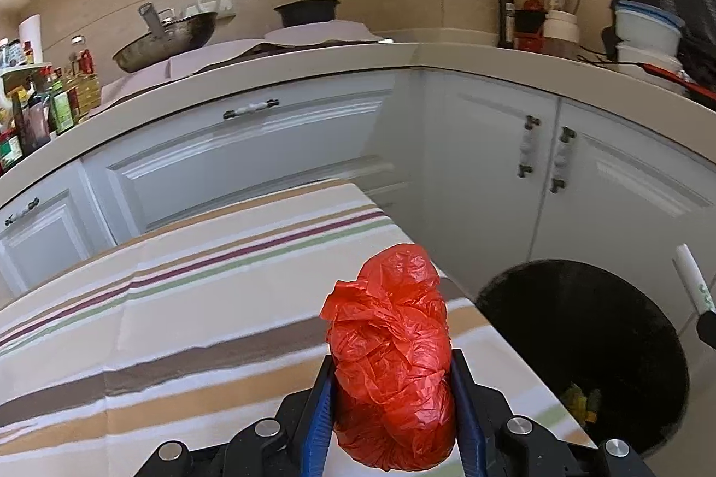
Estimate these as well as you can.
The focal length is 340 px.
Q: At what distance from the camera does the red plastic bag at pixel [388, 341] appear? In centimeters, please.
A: 10.2
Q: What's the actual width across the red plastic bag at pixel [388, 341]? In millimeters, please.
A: 37
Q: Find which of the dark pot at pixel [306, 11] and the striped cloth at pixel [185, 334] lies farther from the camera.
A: dark pot
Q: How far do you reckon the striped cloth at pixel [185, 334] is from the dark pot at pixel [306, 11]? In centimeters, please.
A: 91.9
